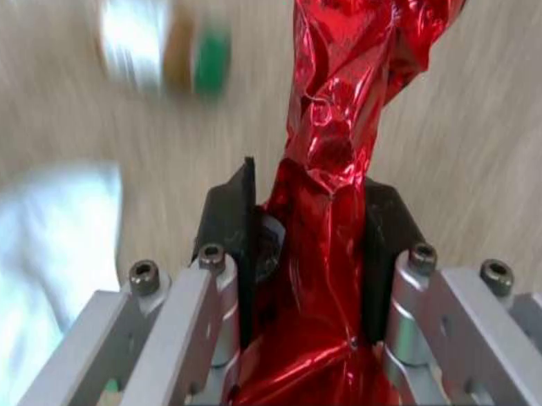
1. camera to the spot at (x=275, y=139) distance pls
23.6 centimeters
2. How much extra depth does the spot at (x=234, y=124) have over the spot at (x=275, y=275)?
12.6 centimeters
3. What's the z-distance of the spot at (x=81, y=277) from the camera?
22.6 centimeters
4. Depth reading at the spot at (x=234, y=342)?
8.9 centimeters
5. Next: depth of the spot at (x=520, y=176) minus depth of the spot at (x=302, y=375).
14.1 centimeters
6. How far apart are the spot at (x=520, y=176) and the spot at (x=302, y=375) in real space, point to point?
22.5 centimeters
7. Estimate the real-world distance between the spot at (x=81, y=277) and the spot at (x=234, y=342).
18.2 centimeters
